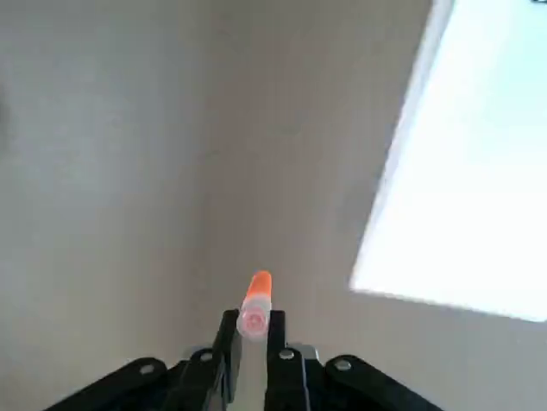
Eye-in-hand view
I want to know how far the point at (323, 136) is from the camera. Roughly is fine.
roughly 299 millimetres
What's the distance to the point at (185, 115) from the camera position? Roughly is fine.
roughly 301 millimetres
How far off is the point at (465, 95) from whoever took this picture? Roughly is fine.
roughly 272 millimetres
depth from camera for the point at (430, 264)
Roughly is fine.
roughly 348 millimetres
